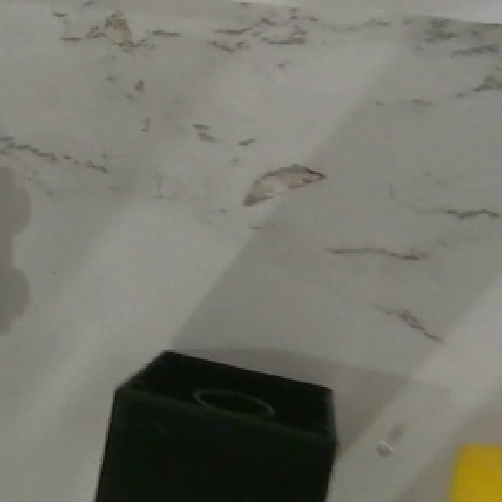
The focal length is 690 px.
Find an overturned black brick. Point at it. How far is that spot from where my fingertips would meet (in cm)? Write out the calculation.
Where the fingertips would meet: pixel (206, 477), depth ≈ 9.3 cm
Overturned black brick: pixel (217, 462), depth ≈ 9.0 cm
Ahead = object depth − fingertip depth = 9.0 − 9.3 = -0.3 cm
Right of the fingertips ≈ 0.1 cm
Down from the fingertips ≈ -0.3 cm
Straight-line distance = √(ahead² + right² + down²) = √((-0.3)² + 0.1² + (-0.3)²) = 0.4 cm
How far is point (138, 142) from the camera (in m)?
0.128
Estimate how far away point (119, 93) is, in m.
0.129
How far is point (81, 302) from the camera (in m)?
0.129
